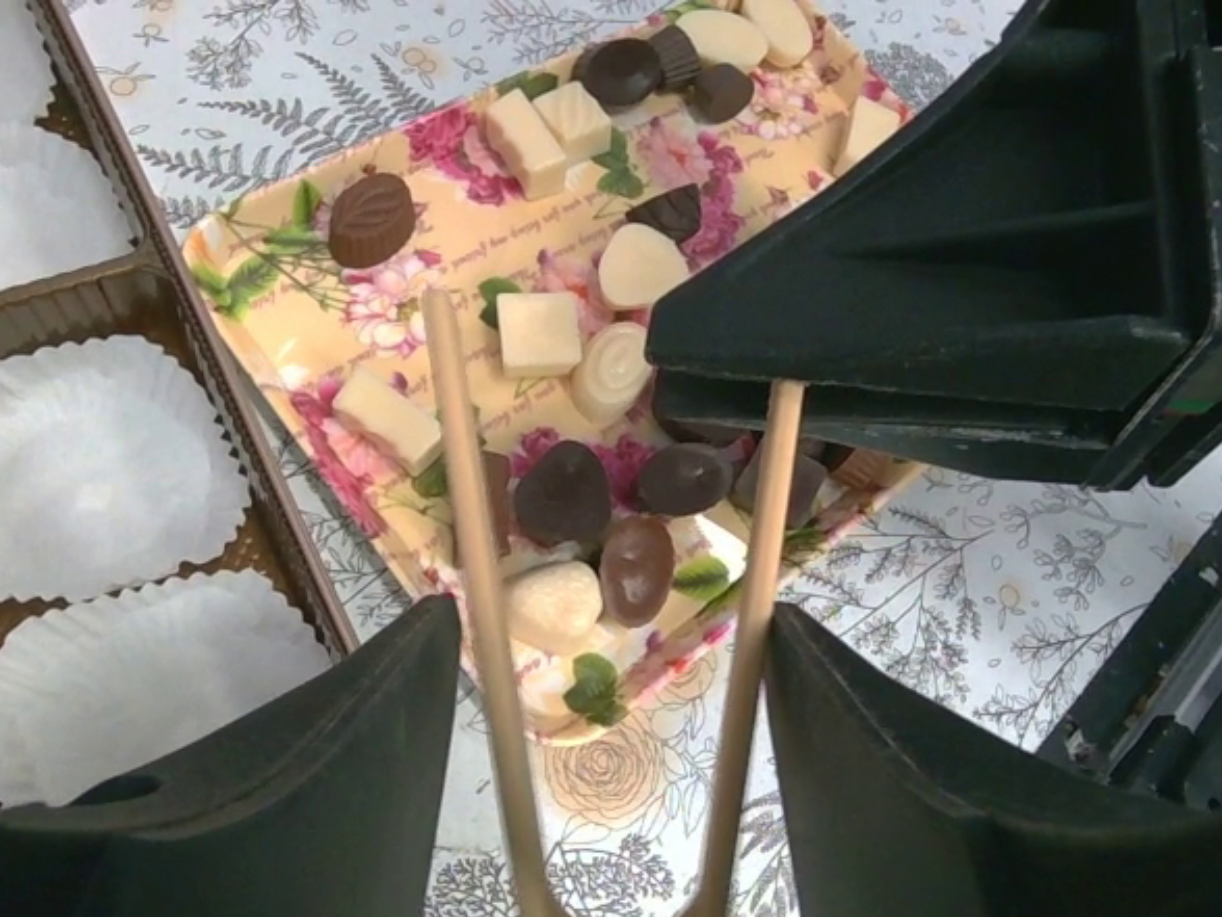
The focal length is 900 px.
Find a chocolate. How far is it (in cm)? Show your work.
Pixel: (564, 495)
Edge pixels: (559, 441), (564, 543)
Span in the image = sqrt((564 - 559)^2 + (543 - 441)^2) = 102 px
Actual span ≈ 3.4 cm
Depth = focal length * actual span / span in the image = 900 * 3.4 / 102 = 30.0 cm
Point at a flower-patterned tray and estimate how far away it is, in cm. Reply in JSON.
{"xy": [287, 331], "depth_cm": 30.2}
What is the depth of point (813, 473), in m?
0.317
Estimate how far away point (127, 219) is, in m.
0.279
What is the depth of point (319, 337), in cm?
30.3
